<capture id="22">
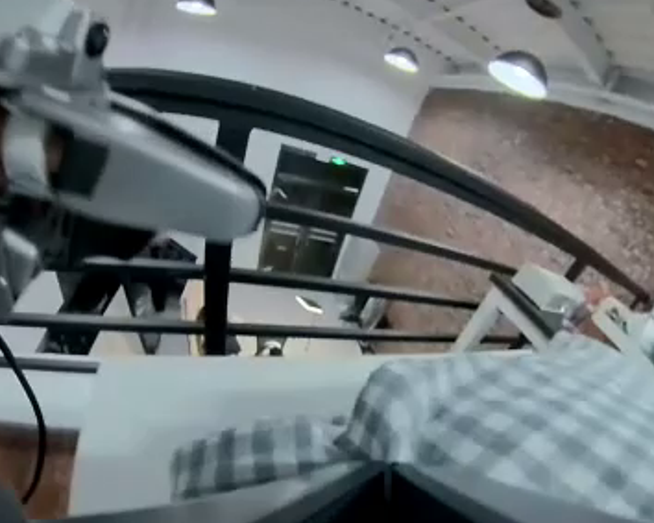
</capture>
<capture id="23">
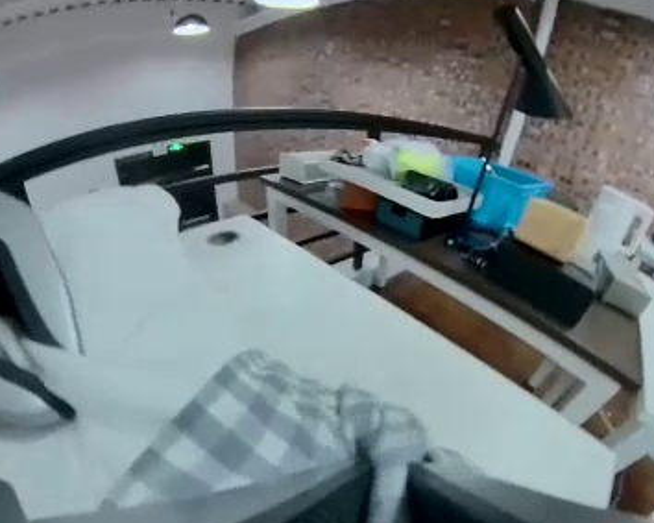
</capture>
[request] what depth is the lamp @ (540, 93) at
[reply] 0.45 m
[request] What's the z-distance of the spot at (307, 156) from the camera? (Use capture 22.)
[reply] 6.22 m
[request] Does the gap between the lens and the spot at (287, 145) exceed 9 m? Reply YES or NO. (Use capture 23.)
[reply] NO
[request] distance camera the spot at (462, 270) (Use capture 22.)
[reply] 3.82 m
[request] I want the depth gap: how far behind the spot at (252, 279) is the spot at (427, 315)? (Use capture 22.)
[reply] 3.53 m
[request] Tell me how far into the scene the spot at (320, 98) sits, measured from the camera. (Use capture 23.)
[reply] 3.94 m
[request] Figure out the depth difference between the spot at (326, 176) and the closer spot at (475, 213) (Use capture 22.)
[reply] 2.78 m
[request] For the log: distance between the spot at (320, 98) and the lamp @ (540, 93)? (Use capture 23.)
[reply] 4.04 m
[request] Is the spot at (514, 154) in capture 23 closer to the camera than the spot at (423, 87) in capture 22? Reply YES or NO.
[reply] YES
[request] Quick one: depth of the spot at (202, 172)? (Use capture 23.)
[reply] 6.55 m
